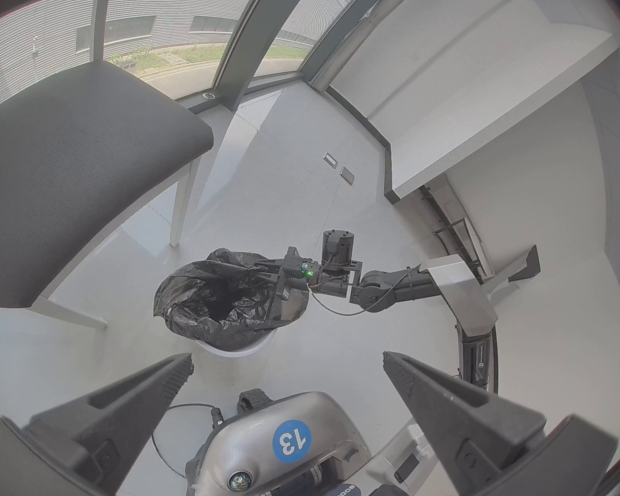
How far back from the lens is the surface at (355, 182) (m)? Number only.
Answer:
1.5
How far does the camera sit from the surface at (421, 150) (m)? Number only.
Answer:
1.8
How far away from the viewer does the surface at (294, 139) sit (m)? Number only.
Answer:
1.3
Not the pixel distance, the real one: how far is the surface at (355, 182) from the surface at (363, 117) (m)? Number only.
Answer:
1.5
